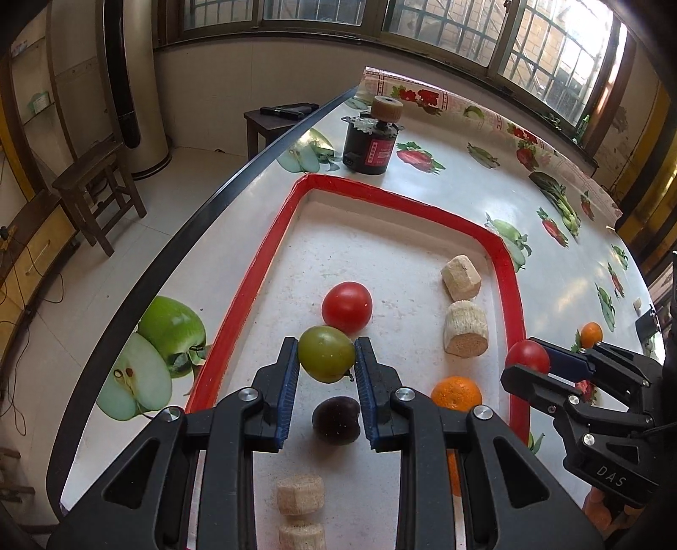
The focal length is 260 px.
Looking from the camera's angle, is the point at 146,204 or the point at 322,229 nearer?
the point at 322,229

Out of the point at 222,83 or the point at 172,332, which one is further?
the point at 222,83

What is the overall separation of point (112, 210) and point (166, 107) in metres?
0.837

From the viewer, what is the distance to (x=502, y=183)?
35.0 cm

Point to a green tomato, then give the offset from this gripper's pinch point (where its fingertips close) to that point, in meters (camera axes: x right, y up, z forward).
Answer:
(326, 353), offset (0.001, 0.002, -0.021)

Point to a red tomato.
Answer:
(347, 307)

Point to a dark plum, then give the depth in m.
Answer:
(337, 421), 0.118 m

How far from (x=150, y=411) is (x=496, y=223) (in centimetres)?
39.1

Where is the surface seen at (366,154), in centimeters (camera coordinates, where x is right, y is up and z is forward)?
(4.6, 13.7, 26.5)

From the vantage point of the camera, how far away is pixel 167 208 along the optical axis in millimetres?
1251

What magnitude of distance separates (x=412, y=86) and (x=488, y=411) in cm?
50.4

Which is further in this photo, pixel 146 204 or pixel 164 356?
pixel 146 204

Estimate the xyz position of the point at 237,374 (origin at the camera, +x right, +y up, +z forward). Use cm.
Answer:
(-5.4, -5.9, 14.5)

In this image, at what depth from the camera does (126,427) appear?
0.335 ft

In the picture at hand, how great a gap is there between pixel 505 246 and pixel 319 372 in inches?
8.42

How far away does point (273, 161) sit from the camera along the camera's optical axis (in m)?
0.237

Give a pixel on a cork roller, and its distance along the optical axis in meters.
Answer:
(386, 108), 0.224 meters

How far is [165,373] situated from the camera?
0.131m

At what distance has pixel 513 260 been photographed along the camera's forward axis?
0.243m

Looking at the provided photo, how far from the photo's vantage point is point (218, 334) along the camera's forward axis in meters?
0.127

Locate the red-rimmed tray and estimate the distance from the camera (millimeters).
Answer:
[262,262], 167 millimeters

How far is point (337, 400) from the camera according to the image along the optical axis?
0.417 feet
